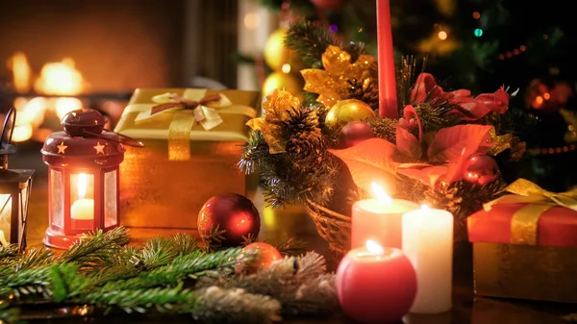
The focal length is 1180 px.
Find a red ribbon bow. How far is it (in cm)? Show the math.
Location: (459, 99)
Edges: (412, 90), (507, 108)
Size in pixels = sqrt((507 - 412)**2 + (108 - 90)**2) = 97 px
Real size ~ 11.5 cm
Distance from the camera = focal length * real size / size in pixels = 1180 * 11.5 / 97 = 139.9 cm
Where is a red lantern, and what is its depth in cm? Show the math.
Location: (82, 177)
Edges: (68, 247), (92, 110)
Size in pixels = sqrt((92 - 68)**2 + (247 - 110)**2) = 139 px
Real size ~ 16.9 cm
Distance from the camera = focal length * real size / size in pixels = 1180 * 16.9 / 139 = 143.5 cm
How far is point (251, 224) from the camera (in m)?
1.383
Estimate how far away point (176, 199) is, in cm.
152.3
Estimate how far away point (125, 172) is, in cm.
152.7
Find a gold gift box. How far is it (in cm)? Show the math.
Location: (180, 158)
Edges: (122, 223), (239, 92)
Size in pixels = sqrt((239 - 122)**2 + (223 - 92)**2) = 176 px
Real size ~ 22.7 cm
Distance from the camera = focal length * real size / size in pixels = 1180 * 22.7 / 176 = 152.2 cm
